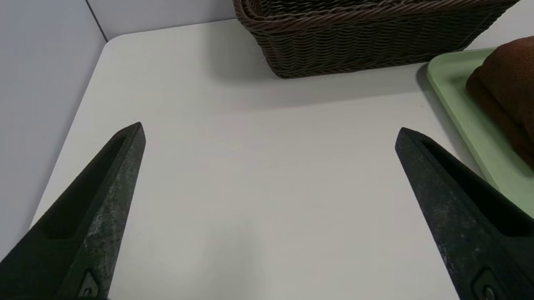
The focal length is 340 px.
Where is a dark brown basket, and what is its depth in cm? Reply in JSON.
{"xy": [342, 13], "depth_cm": 31.5}
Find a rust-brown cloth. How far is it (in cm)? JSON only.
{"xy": [523, 85], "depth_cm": 29.6}
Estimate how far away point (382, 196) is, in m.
0.299
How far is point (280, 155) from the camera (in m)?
0.345
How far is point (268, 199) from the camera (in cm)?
31.3
